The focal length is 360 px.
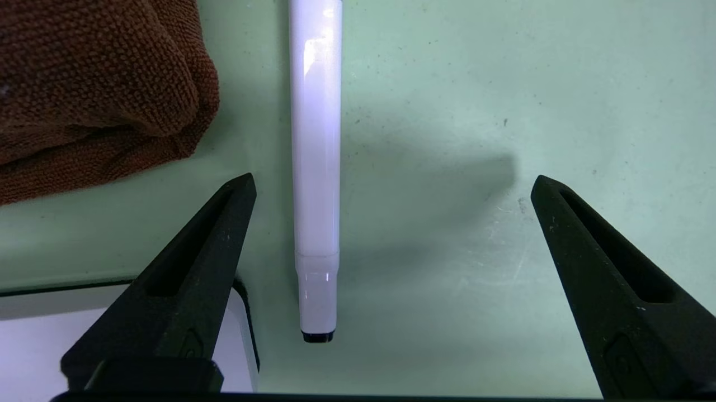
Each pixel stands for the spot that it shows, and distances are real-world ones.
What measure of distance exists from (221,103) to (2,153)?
0.058 metres

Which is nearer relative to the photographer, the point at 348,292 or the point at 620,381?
the point at 620,381

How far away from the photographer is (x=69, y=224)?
0.425ft

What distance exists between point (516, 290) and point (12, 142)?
0.550 feet

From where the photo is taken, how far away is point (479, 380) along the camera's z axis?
0.513 feet

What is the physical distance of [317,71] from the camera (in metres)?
0.107

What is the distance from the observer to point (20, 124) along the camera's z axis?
0.075m

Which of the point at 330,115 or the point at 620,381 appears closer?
the point at 620,381

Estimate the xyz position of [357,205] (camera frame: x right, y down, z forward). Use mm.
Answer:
(-1, 1, 133)

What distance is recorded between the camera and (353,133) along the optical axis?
0.126 metres

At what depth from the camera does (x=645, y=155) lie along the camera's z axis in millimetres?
133

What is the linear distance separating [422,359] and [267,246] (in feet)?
0.263

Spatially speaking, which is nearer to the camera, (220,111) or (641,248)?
(220,111)

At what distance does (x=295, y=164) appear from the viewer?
0.383 feet

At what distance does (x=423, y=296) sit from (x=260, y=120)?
0.090 m

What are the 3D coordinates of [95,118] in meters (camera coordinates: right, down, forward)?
(-0.058, -0.019, 0.079)

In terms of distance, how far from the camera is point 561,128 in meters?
0.129

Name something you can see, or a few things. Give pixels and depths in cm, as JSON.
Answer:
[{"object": "slim white pen", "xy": [316, 168], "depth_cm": 11.6}]
